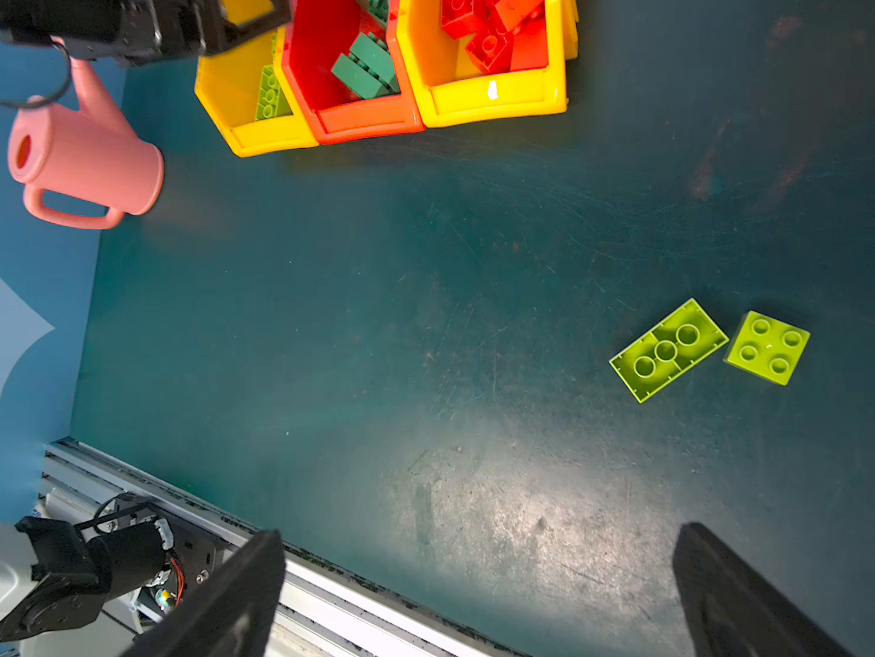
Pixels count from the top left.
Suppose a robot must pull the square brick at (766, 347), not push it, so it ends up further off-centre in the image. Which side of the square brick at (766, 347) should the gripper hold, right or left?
right
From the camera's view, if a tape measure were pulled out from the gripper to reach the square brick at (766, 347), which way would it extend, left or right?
right
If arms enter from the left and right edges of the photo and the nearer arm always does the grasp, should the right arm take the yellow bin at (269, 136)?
no
